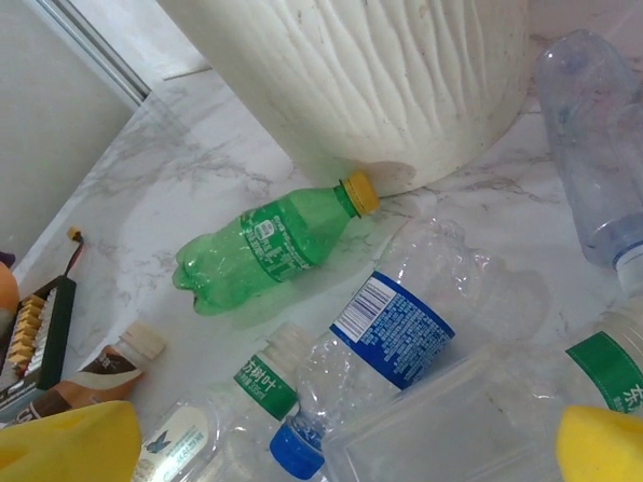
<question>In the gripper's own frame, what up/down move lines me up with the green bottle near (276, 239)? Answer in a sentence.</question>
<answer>In the gripper's frame, the vertical correction needed to align with the green bottle near (276, 239) is 0.035m down.</answer>
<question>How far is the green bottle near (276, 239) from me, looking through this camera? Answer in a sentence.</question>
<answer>The distance between the camera and the green bottle near (276, 239) comes out to 0.290m.</answer>
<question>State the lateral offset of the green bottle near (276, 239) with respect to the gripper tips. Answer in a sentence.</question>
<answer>Centering the tool tip on the green bottle near (276, 239) calls for a sideways translation of 0.049m to the left.</answer>
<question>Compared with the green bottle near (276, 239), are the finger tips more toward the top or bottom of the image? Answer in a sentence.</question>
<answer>The finger tips are closer to the bottom edge than the green bottle near (276, 239).</answer>
